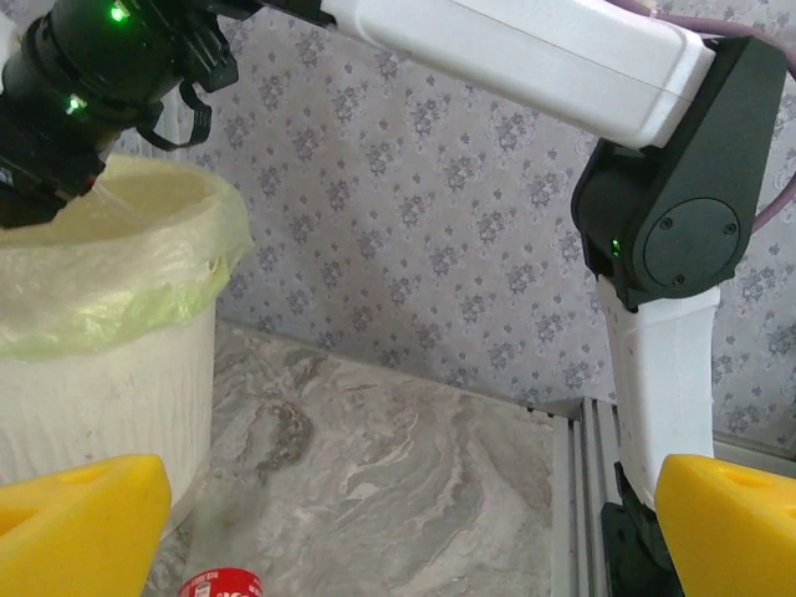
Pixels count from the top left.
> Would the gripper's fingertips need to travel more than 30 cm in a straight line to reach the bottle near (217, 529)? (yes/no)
Yes.
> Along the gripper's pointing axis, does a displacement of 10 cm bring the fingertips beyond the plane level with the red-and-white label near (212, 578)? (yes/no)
No.
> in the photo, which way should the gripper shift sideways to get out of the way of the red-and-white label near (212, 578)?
right
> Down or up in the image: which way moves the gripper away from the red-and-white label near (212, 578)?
up
